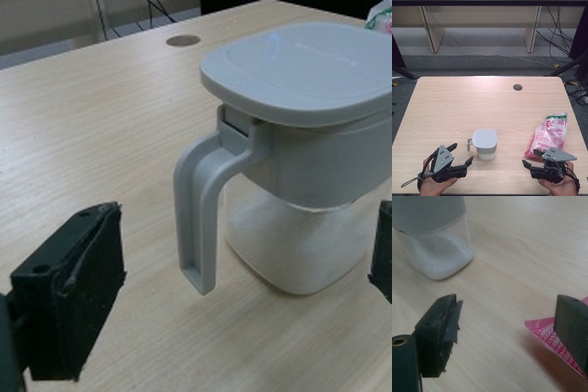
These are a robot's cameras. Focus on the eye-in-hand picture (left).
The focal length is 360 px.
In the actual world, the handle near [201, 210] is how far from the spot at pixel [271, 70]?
5.8cm

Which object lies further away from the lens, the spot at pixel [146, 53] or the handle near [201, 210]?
the spot at pixel [146, 53]

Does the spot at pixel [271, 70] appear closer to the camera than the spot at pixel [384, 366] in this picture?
yep

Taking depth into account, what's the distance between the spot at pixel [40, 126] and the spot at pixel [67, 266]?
31.5cm

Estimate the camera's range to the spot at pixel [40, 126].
35.0cm

